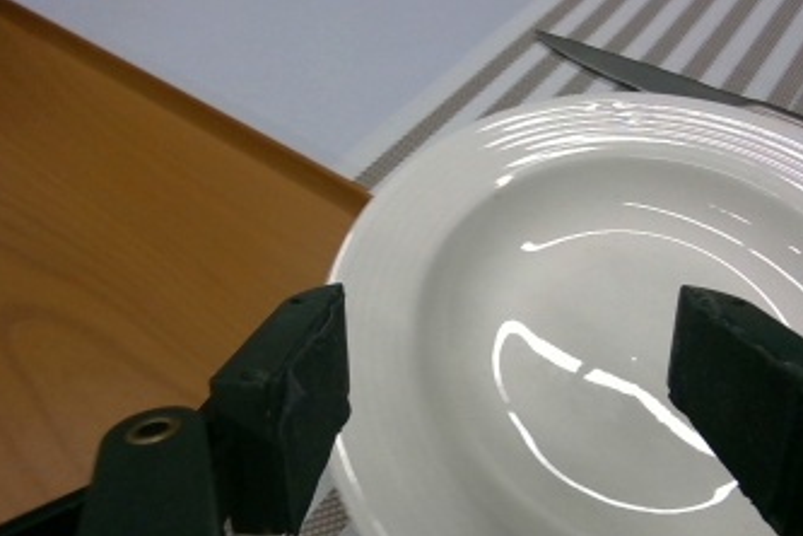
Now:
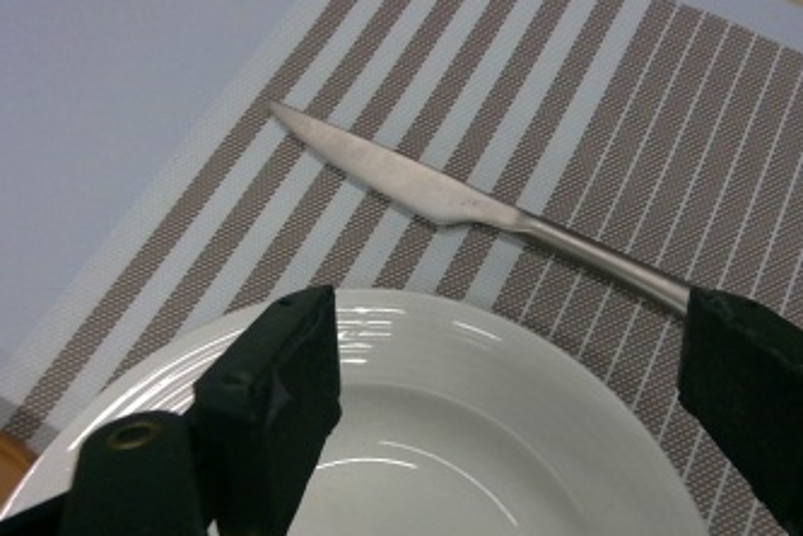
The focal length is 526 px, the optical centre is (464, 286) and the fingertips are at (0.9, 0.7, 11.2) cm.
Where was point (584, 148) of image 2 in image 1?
[791, 73]
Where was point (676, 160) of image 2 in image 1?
out of view
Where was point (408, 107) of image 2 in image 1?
[644, 42]
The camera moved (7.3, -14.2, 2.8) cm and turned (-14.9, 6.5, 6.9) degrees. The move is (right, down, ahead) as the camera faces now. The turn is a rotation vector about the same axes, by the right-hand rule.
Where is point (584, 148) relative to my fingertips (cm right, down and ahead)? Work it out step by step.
In image 1: (791, 73)
Lens distortion: small
Without the rotation = (791, 73) rotated by (14.9, -6.5, -6.9) degrees = (720, -129)
Shift in y = -129 − 148 = -277 px
Pixels from centre = -129 − 286 = -415 px
Depth = (focal length × move down − pixels from centre × move ahead) / shift = (526 × (-14.2) − (-415) × 2.8) / (-277) = (-7469.2 − (-1162)) / (-277) = -6307.2 / (-277) = 22.8 cm
Right of the camera = (x − centre x) × depth / focal length = (584 − 464) × 22.8 / 526 = 5.2 cm
Down from the camera = (y − centre y) × depth / focal length = (148 − 286) × 22.8 / 526 = -6.0 cm
From the fingertips = (right, down, depth) − fingertips = (5.2, -6.0, 22.8) − (0.9, 0.7, 11.2) = (4.3, -6.7, 11.6) cm
Between the fingers? no
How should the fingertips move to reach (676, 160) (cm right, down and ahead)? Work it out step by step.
In image 1: out of view, so can't triangulate
Depth ≈ 22.2 cm
Right of the camera = (x − centre x) × depth / focal length = (676 − 464) × 22.2 / 526 = 8.9 cm
Down from the camera = (y − centre y) × depth / focal length = (160 − 286) × 22.2 / 526 = -5.3 cm
From the fingertips = (right, down, depth) − fingertips = (8.9, -5.3, 22.2) − (0.9, 0.7, 11.2) = (8.0, -6.0, 11.0) cm
Between the fingers? no
